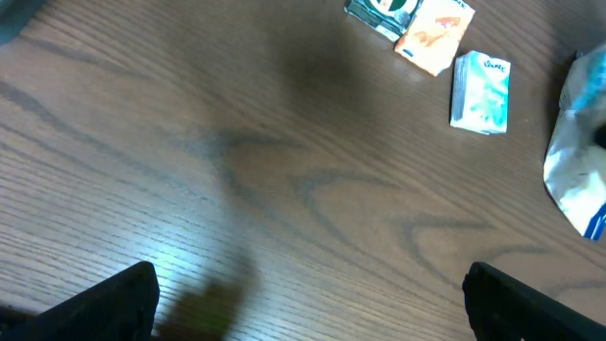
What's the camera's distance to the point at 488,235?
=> 33.1 centimeters
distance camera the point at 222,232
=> 26.7 centimeters
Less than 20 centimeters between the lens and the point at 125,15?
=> no
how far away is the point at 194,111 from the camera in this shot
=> 26.7 centimeters
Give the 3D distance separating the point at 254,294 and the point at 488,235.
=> 24.8 centimeters
